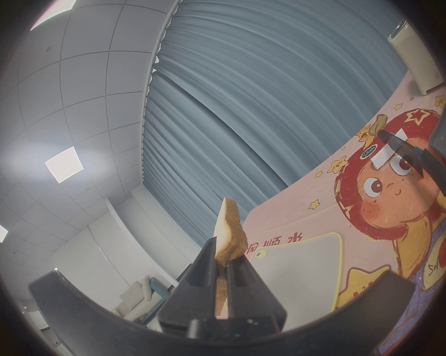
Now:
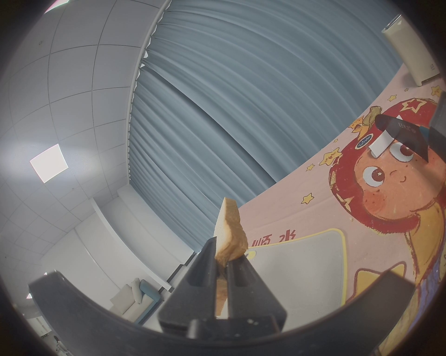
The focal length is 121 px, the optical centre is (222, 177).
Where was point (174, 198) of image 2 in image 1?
[187, 199]
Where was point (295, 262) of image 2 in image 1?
[300, 261]
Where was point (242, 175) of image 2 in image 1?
[254, 178]
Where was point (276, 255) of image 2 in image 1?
[284, 255]
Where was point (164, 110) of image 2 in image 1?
[177, 114]
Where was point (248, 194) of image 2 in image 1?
[260, 197]
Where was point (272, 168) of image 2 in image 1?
[283, 171]
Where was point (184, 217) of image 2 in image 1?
[196, 217]
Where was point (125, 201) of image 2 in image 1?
[138, 201]
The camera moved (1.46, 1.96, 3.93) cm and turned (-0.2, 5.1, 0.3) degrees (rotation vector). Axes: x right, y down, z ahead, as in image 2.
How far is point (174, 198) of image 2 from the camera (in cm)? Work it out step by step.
In image 1: (187, 199)
Lens distortion: small
Without the rotation = (187, 199) rotated by (0.2, -5.1, -0.3) degrees = (175, 199)
Shift in x = 175 - 174 = 1 px, too small to triangulate
Estimated depth ≈ 203.3 cm
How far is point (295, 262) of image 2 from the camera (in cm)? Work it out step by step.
In image 1: (300, 261)
Lens distortion: too large to triangulate
Estimated depth ≈ 15.7 cm
